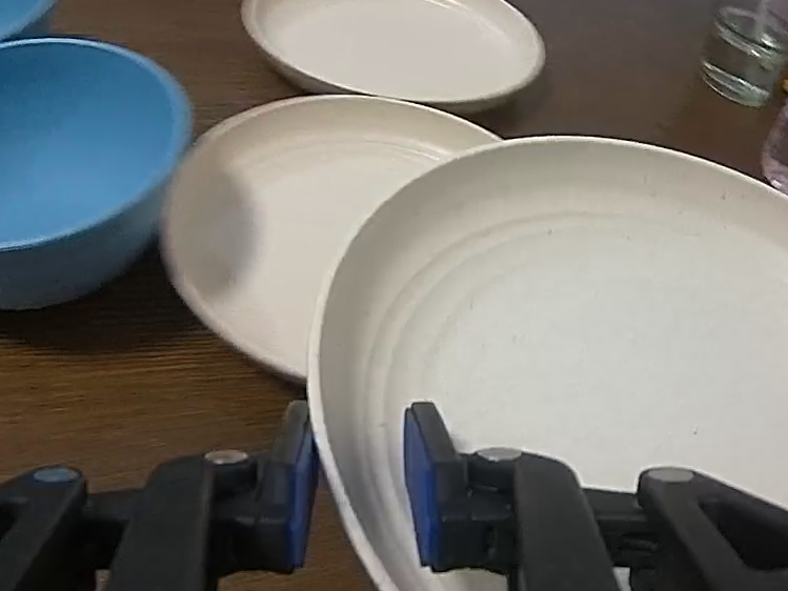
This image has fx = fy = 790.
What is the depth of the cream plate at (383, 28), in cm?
53.3
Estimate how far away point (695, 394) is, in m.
0.201
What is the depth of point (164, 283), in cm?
36.0
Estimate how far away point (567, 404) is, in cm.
19.3
